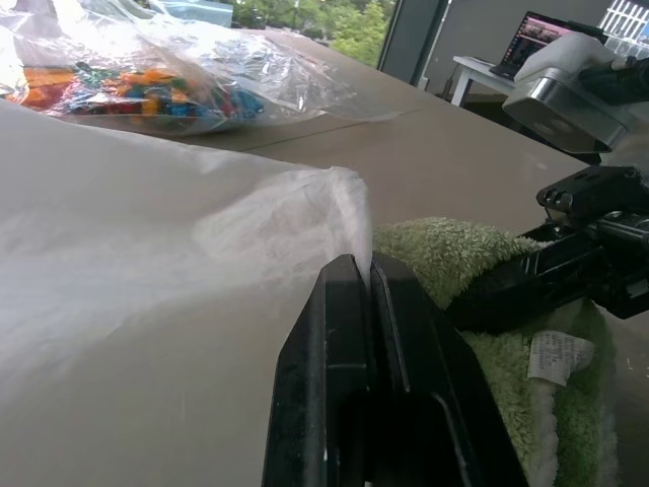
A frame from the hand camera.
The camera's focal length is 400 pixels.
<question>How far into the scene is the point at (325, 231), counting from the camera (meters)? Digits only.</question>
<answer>0.116</answer>
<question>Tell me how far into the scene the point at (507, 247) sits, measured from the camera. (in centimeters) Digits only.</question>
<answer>14.0</answer>
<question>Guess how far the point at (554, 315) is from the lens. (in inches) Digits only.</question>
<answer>5.3</answer>
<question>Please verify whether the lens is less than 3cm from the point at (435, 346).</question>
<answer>No.</answer>
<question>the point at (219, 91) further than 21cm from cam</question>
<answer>Yes.</answer>
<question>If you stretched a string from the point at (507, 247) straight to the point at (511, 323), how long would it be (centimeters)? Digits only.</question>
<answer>2.8</answer>
